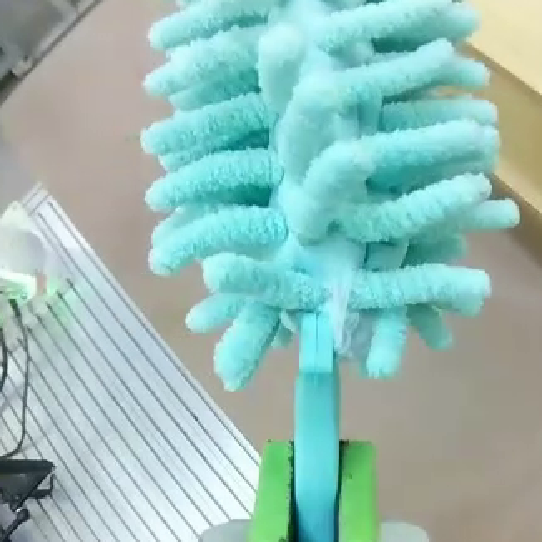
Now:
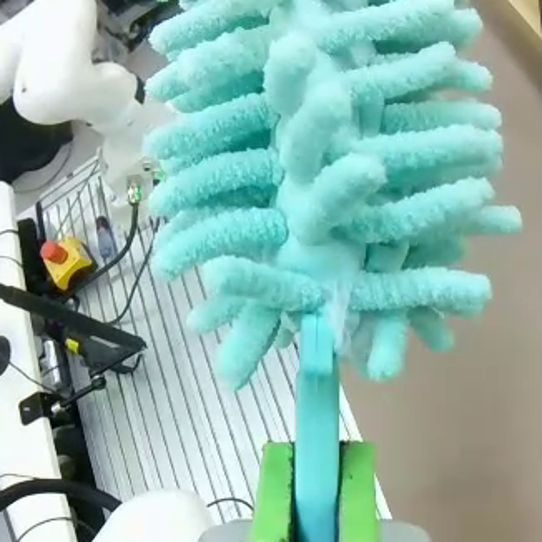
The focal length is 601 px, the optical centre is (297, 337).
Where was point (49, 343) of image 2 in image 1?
out of view
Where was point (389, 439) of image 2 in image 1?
hidden
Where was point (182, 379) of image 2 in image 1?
[98, 484]
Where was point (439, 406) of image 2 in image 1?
[348, 433]
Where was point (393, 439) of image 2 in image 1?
hidden
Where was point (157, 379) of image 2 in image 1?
[75, 492]
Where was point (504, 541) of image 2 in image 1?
[454, 535]
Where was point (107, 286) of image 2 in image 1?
out of view
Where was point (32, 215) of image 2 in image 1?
out of view
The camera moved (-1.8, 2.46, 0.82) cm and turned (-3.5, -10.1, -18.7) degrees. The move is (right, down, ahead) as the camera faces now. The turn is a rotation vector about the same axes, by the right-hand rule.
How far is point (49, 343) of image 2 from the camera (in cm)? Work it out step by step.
In image 1: out of view, so can't triangulate
Estimated depth ≈ 104.9 cm
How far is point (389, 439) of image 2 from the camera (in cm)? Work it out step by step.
In image 1: hidden, so can't triangulate
Estimated depth ≈ 70.3 cm
